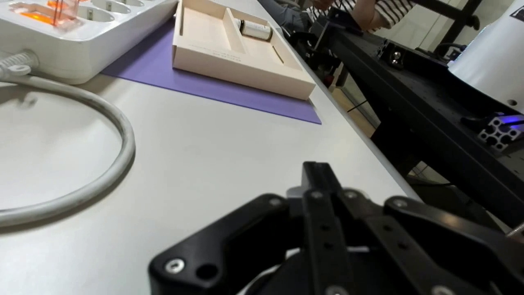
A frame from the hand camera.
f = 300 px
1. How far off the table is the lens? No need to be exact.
about 15 centimetres
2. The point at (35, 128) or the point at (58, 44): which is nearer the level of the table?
the point at (35, 128)
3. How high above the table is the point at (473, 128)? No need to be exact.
about 6 centimetres
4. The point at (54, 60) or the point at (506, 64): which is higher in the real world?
the point at (506, 64)
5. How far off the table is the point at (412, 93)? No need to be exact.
about 6 centimetres
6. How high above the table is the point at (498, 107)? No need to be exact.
about 8 centimetres
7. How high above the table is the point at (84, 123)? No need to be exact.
about 0 centimetres
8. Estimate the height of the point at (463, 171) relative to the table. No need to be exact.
about 2 centimetres
